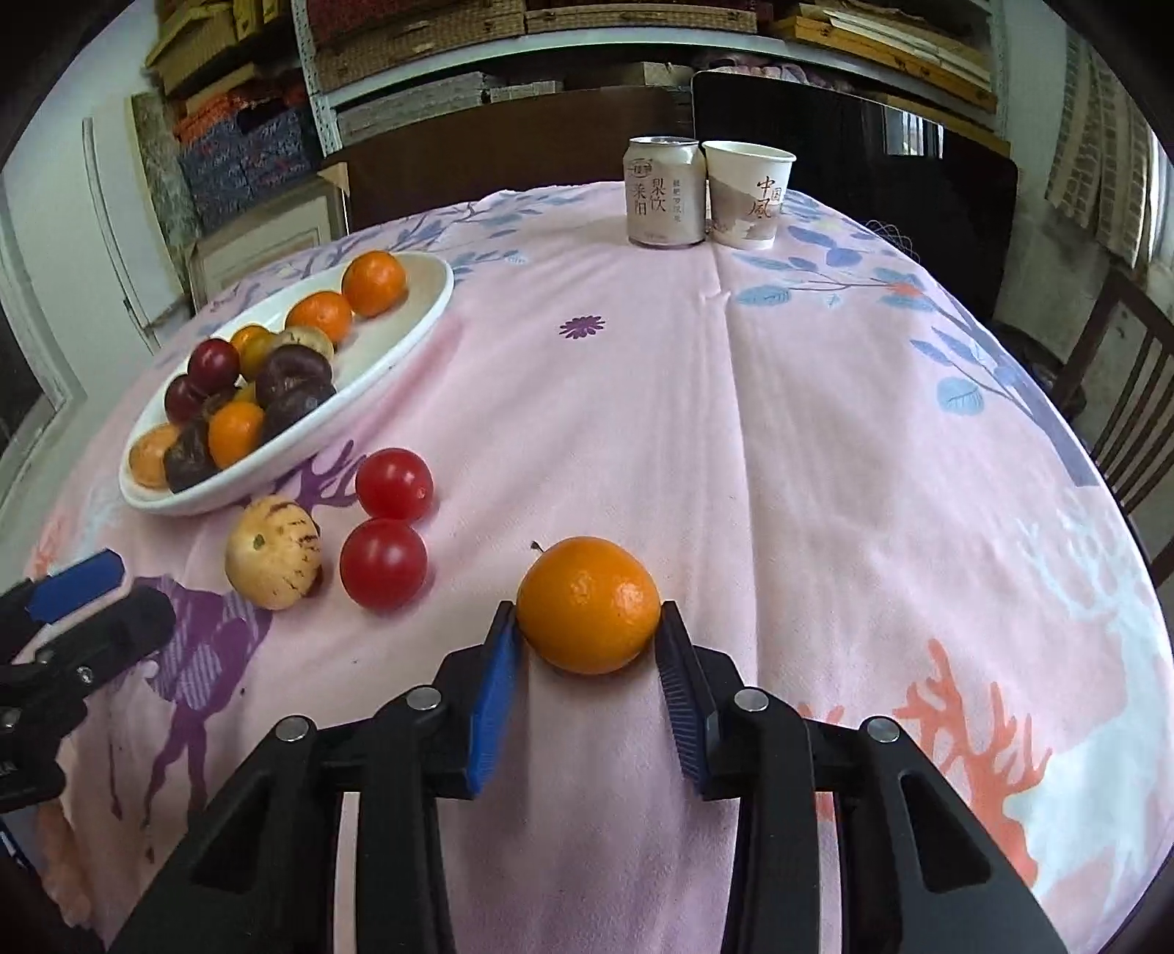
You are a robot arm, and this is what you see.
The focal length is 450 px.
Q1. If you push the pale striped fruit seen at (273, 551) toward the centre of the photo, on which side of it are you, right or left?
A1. Left.

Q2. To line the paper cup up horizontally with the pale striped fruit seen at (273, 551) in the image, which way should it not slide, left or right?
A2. Right.

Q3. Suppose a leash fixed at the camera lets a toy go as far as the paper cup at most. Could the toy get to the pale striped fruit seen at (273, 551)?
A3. Yes.

